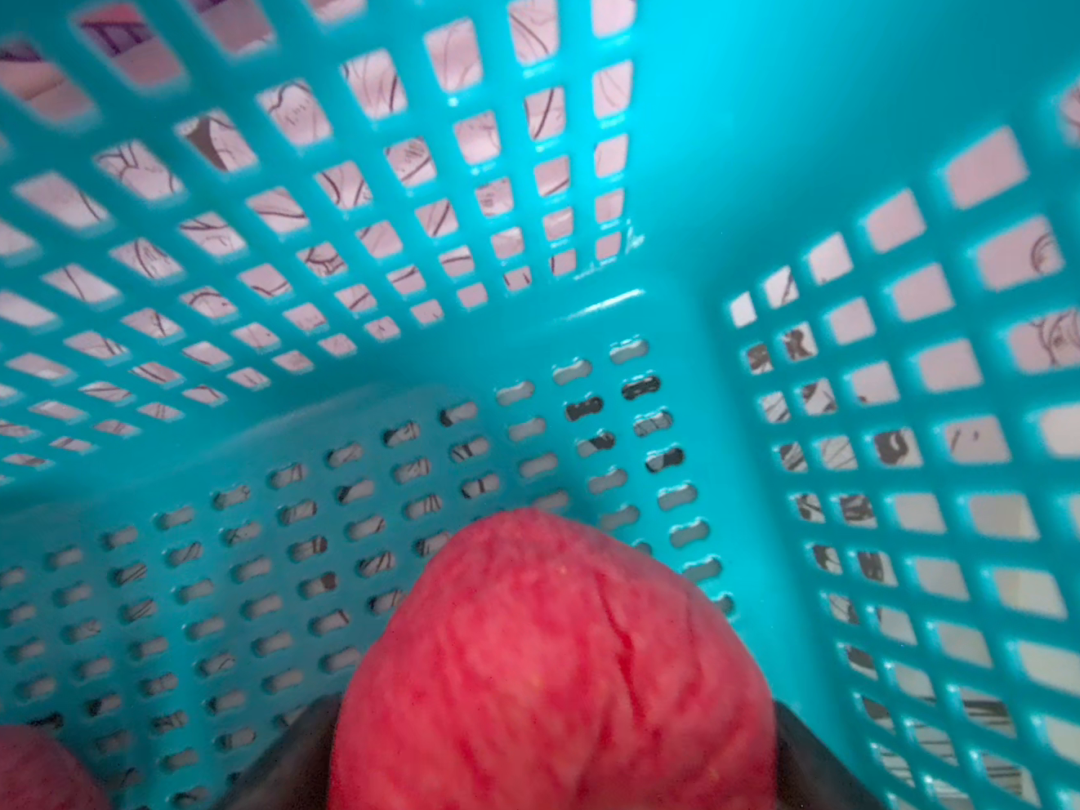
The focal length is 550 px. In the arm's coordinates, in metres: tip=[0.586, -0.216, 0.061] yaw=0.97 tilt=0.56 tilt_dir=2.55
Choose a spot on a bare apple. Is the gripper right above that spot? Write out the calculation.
Bare apple: at (550, 701)
Going straight down, the gripper lands at: (552, 730)
Offset right in the picture ≈ 0.001 m
Offset up in the picture ≈ 0.016 m
Picture right, in the arm's axes = (cos(yaw), sin(yaw)) = (cos(0.97), sin(0.97)) = (0.565, 0.825)
Picture up, in the arm's axes = (-sin(yaw), cos(yaw)) = (-0.825, 0.565)
Move = offset right · picture right + offset up · picture up = 0.001 · (0.565, 0.825) + 0.016 · (-0.825, 0.565) = (-0.013, 0.010) m
Target = tip + move = (0.586, -0.216) + (-0.013, 0.010) = (0.573, -0.206) m
Length of the move = √((-0.013)² + 0.010²) = 0.016 m
Lined up (within 0.02 m)? 0.016 < 0.02, so yes
